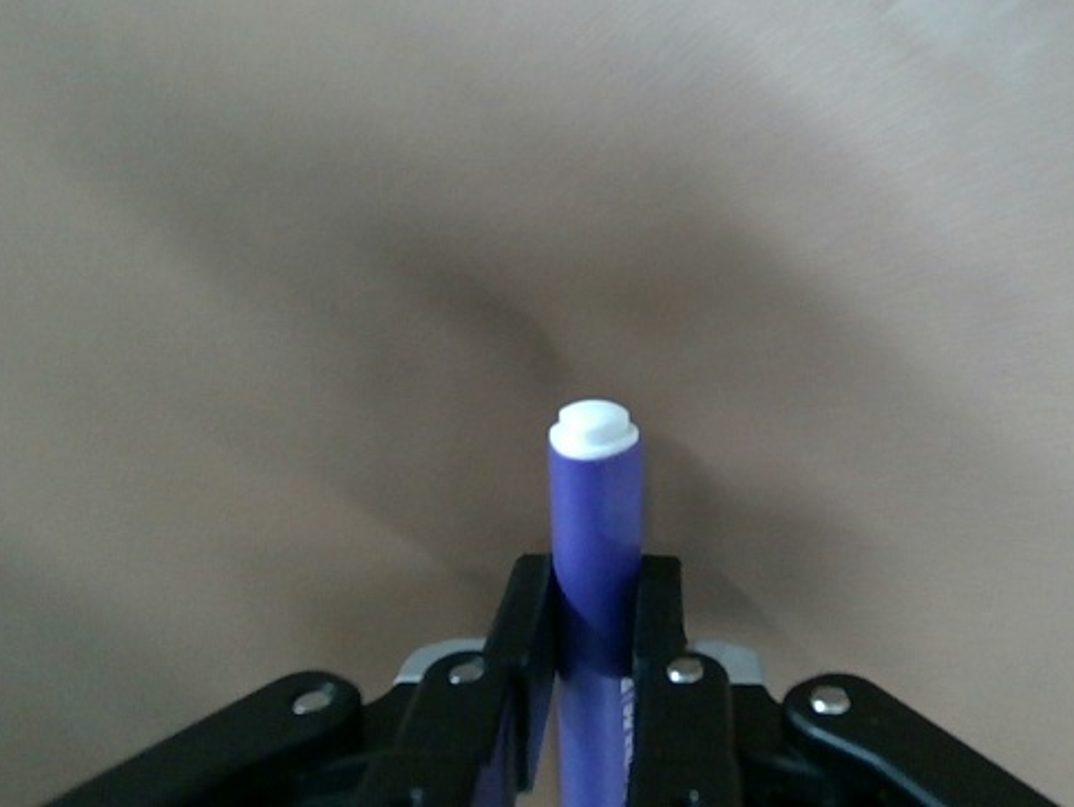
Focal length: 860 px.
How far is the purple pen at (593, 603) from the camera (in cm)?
14.5
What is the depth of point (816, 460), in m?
0.157
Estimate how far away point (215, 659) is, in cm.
17.1
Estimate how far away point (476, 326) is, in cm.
15.4
